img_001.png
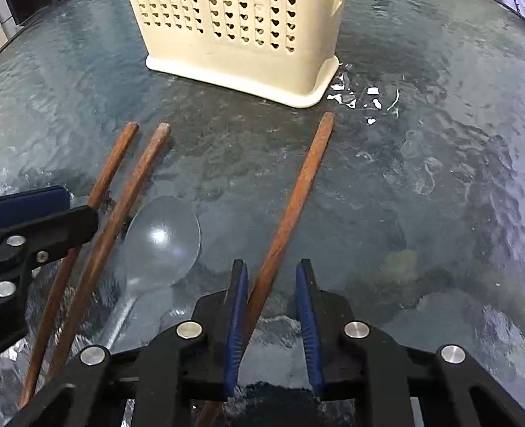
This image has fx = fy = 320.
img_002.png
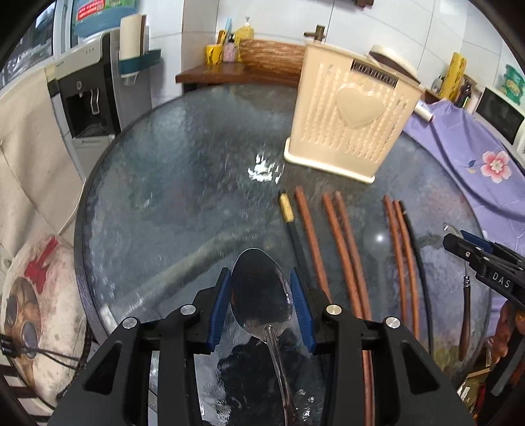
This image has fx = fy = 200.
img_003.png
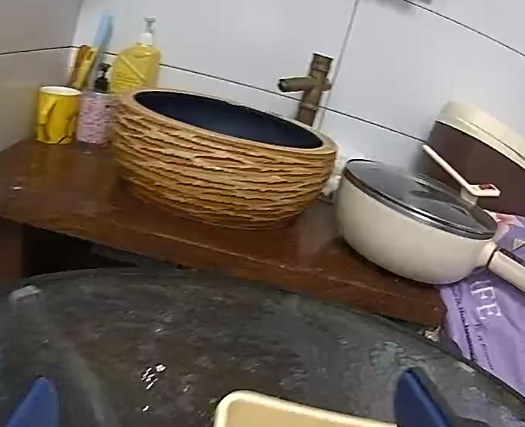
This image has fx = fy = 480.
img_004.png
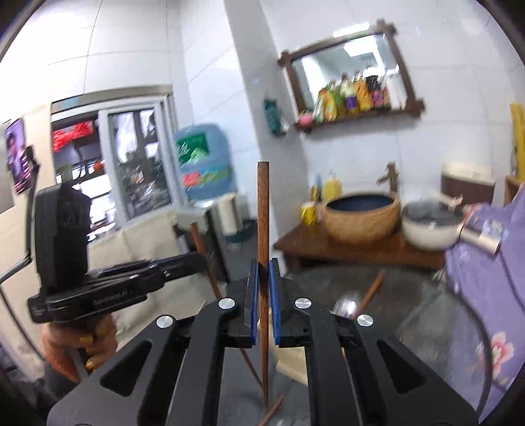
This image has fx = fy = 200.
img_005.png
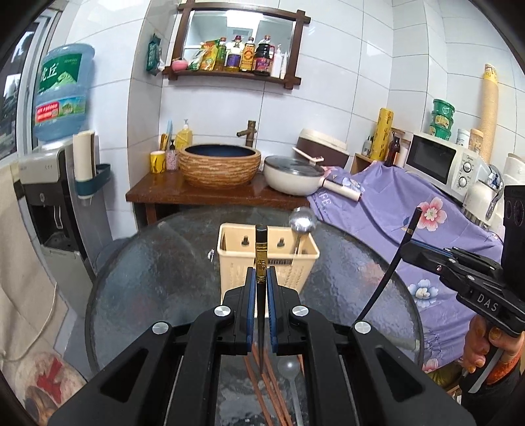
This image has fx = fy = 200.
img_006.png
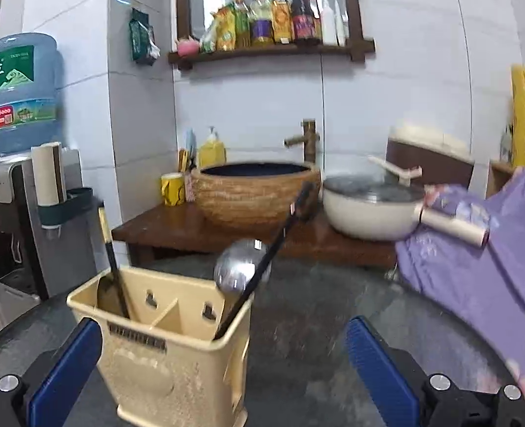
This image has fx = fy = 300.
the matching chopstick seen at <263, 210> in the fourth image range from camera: 12.9 cm
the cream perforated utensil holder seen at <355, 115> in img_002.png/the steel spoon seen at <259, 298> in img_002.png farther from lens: The cream perforated utensil holder
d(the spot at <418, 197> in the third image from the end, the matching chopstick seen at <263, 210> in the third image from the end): 110.3 cm
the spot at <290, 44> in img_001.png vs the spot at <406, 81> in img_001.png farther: The spot at <406, 81> in img_001.png
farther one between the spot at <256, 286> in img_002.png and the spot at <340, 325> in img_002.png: The spot at <256, 286> in img_002.png
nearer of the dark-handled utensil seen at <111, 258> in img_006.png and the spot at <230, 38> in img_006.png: The dark-handled utensil seen at <111, 258> in img_006.png
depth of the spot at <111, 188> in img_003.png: 75.9 cm
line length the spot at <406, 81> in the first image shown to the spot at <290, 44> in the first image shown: 10.1 cm
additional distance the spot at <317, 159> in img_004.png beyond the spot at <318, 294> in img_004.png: 62.4 cm
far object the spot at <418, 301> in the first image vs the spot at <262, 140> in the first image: The spot at <262, 140> in the first image
